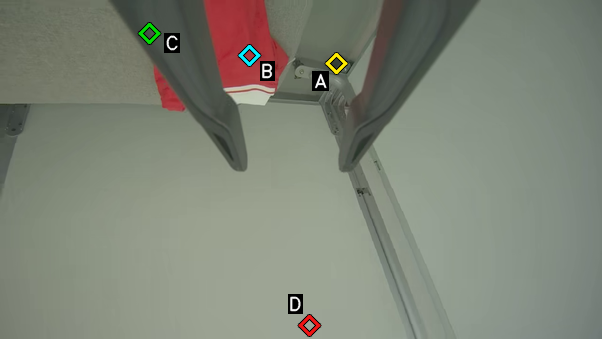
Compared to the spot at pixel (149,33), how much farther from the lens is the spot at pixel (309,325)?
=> 485 millimeters.
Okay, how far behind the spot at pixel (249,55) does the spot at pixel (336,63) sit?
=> 394 millimeters.
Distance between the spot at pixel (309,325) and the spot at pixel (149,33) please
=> 624 millimeters.
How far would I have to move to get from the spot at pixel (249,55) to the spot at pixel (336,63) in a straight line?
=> 472 millimeters.
